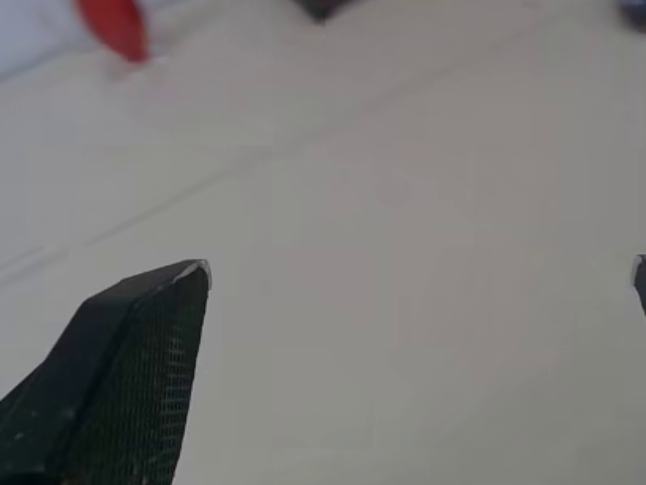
In camera coordinates, the surface at column 176, row 427 has a depth of 0.088m.
The distance between the lens and the surface at column 133, row 368 is 0.073m.
From the viewpoint, the surface at column 128, row 52 is farther than the surface at column 131, row 383 by approximately 0.449m.
In this image, the depth of the surface at column 454, row 76 is roughly 0.330m.
The distance of the surface at column 123, row 463 from the surface at column 131, row 383 is about 0.009m.
The estimated depth of the surface at column 123, row 463 from the camera is 0.071m.
